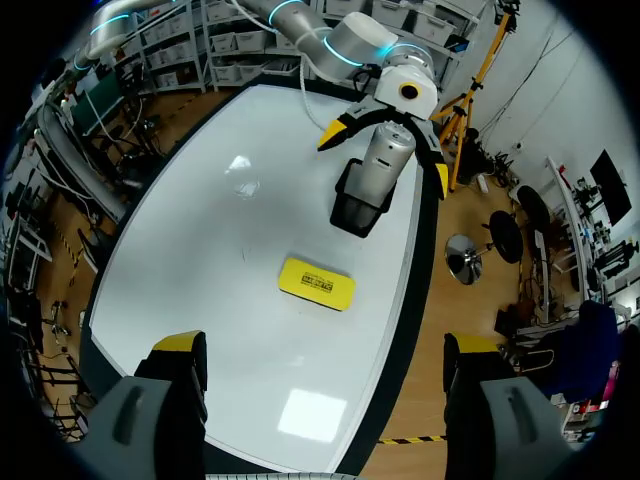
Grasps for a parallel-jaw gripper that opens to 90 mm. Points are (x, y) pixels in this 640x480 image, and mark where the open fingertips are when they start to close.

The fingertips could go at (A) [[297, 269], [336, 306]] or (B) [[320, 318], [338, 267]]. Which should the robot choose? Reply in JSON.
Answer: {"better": "B", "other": "too_narrow"}

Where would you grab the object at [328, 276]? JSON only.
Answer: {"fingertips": [[308, 308], [323, 266]]}

